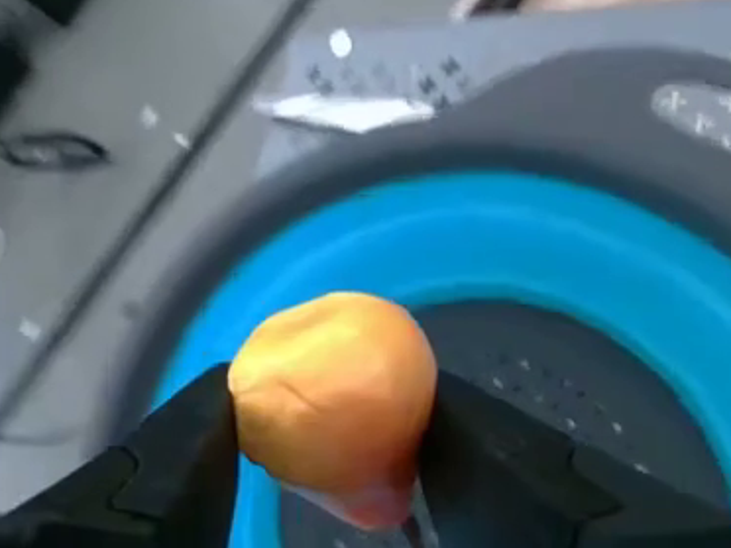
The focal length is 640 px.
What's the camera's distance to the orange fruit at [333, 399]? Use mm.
About 85 mm
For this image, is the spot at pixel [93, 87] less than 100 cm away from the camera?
No
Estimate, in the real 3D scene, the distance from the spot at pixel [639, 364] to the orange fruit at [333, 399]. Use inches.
About 5.5 in
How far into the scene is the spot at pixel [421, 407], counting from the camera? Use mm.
About 91 mm
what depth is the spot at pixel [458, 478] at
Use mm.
About 87 mm
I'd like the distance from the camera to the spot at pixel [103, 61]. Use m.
About 1.968 m
